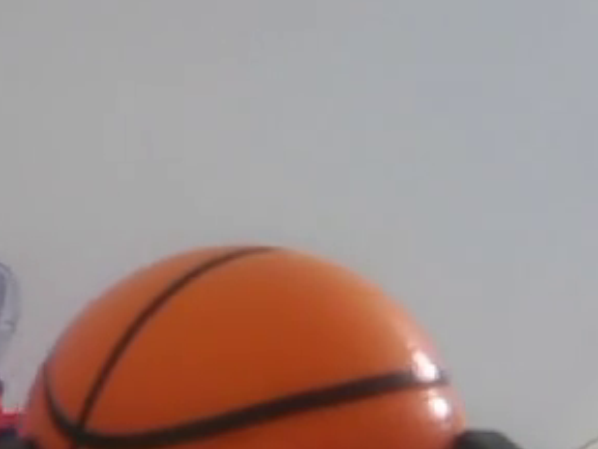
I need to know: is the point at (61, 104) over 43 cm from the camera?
no
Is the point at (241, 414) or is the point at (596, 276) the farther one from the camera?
point at (596, 276)
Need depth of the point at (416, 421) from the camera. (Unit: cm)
11.5
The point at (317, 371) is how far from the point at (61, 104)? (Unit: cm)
9.9
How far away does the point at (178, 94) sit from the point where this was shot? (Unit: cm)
21.3
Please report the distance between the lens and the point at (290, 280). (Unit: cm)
12.1
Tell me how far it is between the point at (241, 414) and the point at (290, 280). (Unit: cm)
2.0
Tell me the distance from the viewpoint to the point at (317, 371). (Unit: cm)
11.1
